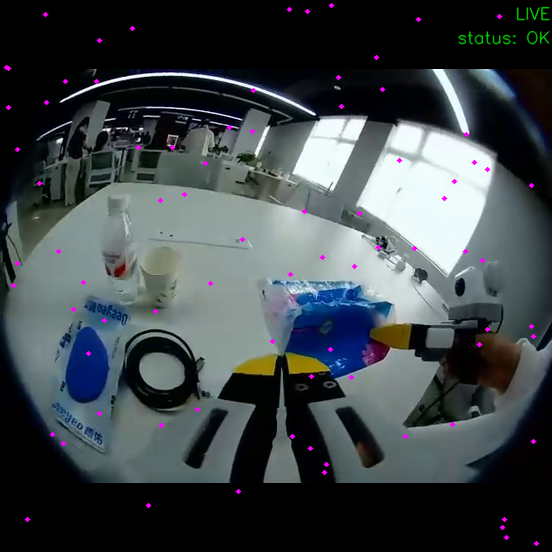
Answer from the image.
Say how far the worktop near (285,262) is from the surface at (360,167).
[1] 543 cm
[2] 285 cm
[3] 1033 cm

[2]

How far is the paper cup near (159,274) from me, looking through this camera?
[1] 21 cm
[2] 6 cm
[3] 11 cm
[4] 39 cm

[1]

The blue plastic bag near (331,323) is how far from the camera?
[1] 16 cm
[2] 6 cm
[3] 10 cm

[1]

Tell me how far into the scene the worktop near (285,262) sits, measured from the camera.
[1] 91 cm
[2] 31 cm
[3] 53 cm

[3]

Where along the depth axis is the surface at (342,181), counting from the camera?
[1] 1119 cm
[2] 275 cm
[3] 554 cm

[2]

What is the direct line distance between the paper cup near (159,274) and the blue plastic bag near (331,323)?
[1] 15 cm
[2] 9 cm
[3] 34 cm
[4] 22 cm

[4]

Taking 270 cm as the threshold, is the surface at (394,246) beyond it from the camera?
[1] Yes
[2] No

[2]

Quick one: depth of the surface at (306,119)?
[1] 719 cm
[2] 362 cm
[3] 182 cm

[2]

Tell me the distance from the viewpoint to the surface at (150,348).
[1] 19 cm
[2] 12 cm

[1]

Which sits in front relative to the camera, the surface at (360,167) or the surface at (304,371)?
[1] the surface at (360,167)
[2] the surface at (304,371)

[2]

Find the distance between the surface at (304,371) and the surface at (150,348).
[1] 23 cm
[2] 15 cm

[1]

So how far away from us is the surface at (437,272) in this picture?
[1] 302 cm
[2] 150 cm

[2]

